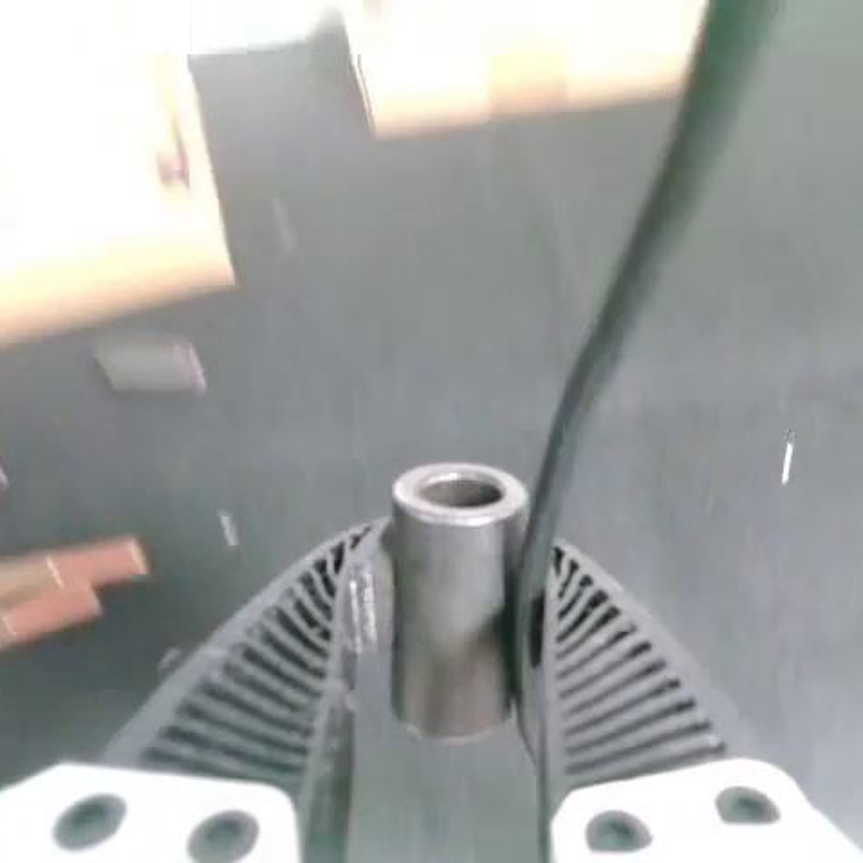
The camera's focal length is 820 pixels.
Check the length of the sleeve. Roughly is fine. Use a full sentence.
The actual length of the sleeve is close to 4 centimetres.
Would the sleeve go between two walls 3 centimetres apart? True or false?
true
